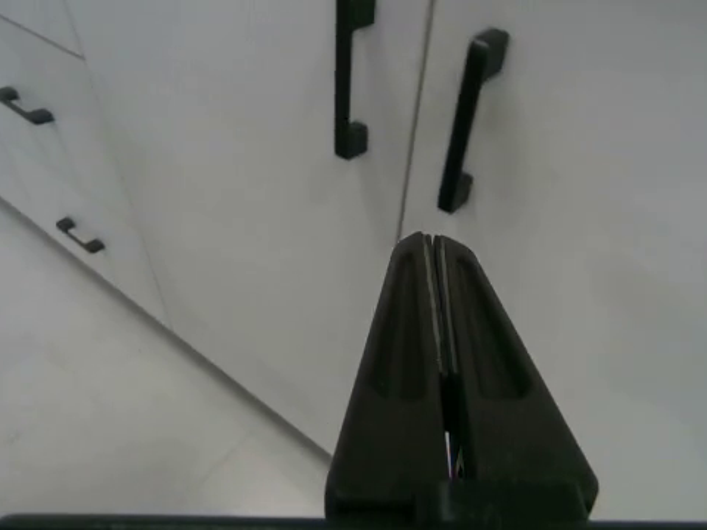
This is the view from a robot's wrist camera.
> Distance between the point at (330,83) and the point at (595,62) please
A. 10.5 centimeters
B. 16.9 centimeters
B.
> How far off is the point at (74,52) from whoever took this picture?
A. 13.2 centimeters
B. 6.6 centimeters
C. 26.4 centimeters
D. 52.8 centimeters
D.
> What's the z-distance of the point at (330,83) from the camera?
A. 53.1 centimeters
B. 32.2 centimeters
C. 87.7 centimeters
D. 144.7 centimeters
B.
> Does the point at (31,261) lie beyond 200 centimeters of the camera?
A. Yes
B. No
B.
